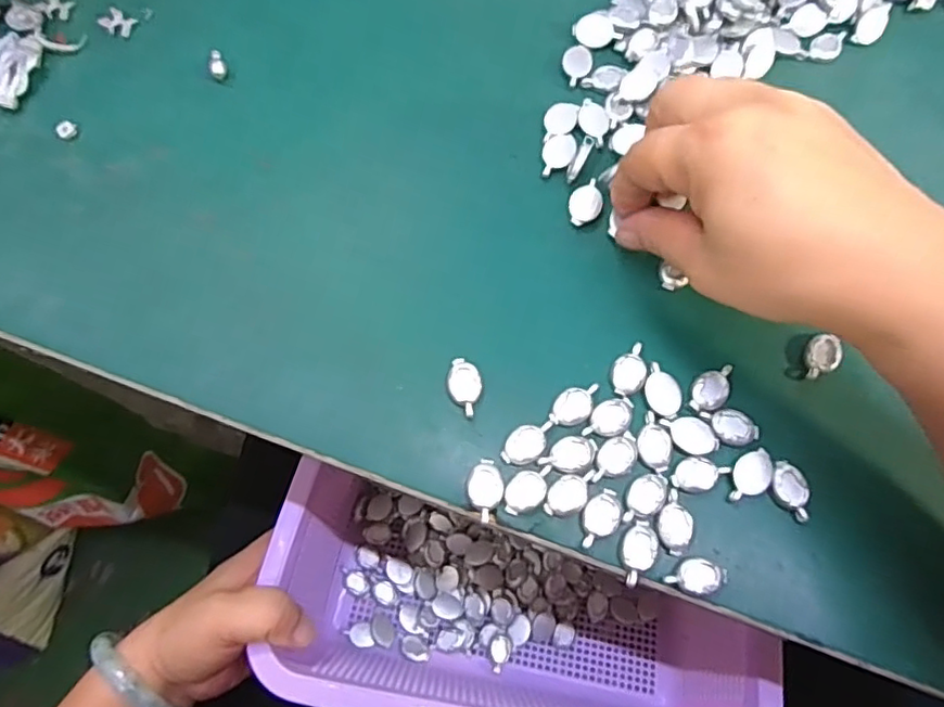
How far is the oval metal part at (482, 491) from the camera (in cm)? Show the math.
Endpoints: (500, 470), (480, 520)
Actual span ≈ 2.0 cm
Span in the image = √((500 - 480)² + (520 - 470)²) = 54 px
Focal length ≈ 630 px
Depth = focal length · actual span / span in the image = 630 · 2.0 / 54 = 23.3 cm
